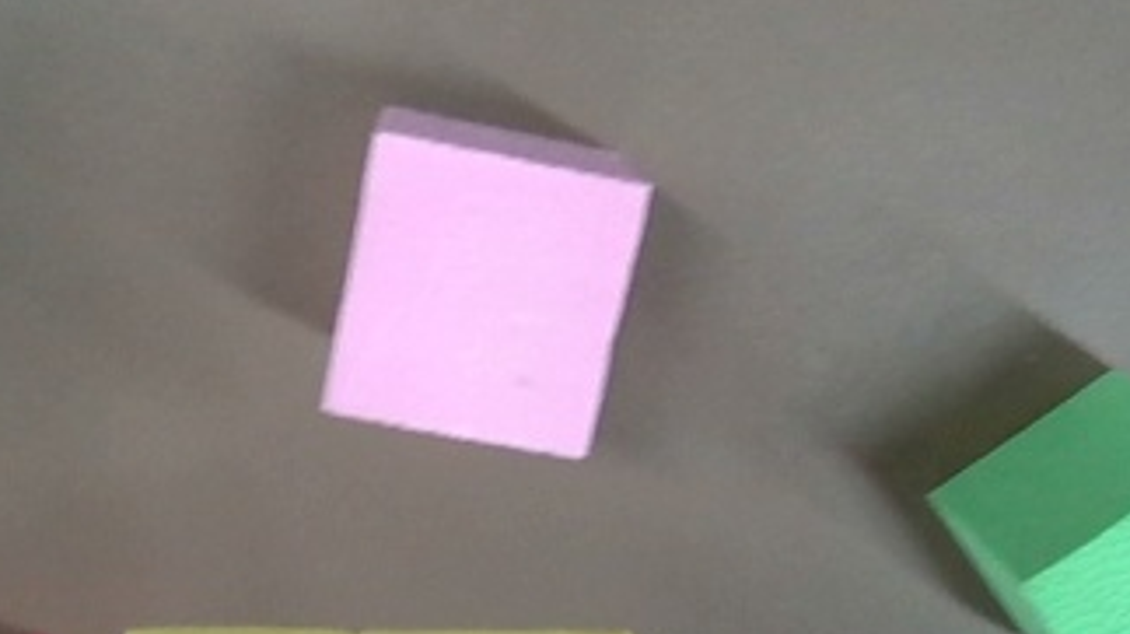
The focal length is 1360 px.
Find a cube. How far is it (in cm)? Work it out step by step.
Location: (498, 236)
Endpoints: (351, 258), (622, 312)
Apparent size = √((622 - 351)² + (312 - 258)²) = 276 px
Actual size ≈ 6.0 cm
Distance from the camera = focal length · actual size / apparent size = 1360 · 6.0 / 276 = 29.6 cm
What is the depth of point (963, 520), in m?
0.354
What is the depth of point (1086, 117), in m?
0.346
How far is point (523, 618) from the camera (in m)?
0.385
